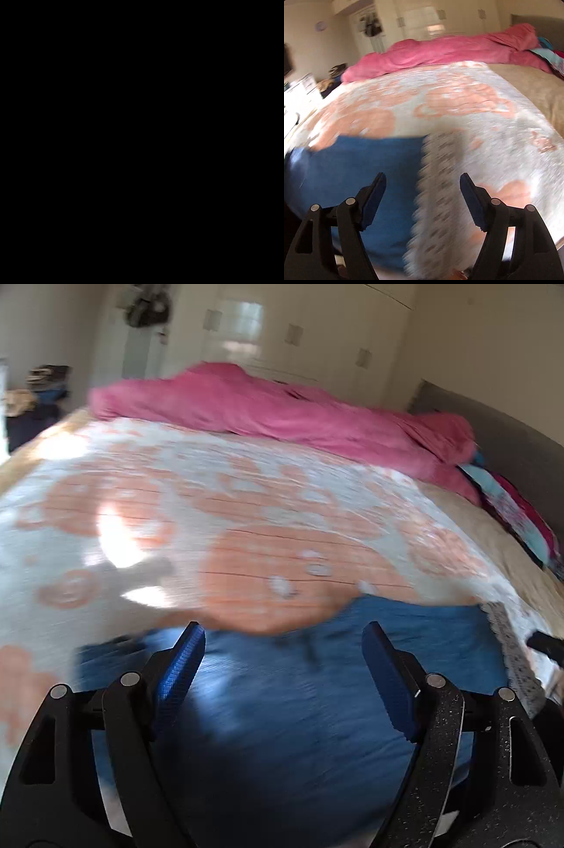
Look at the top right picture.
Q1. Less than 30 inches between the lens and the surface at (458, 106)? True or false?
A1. true

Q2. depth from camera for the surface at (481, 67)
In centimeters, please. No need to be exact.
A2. 53 centimeters.

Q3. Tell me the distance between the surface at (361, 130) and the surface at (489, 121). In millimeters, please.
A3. Roughly 313 millimeters in a straight line.

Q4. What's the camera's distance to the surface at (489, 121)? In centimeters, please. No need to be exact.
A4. The camera is 25 centimeters from the surface at (489, 121).

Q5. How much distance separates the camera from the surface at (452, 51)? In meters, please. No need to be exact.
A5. It's 0.67 meters away.

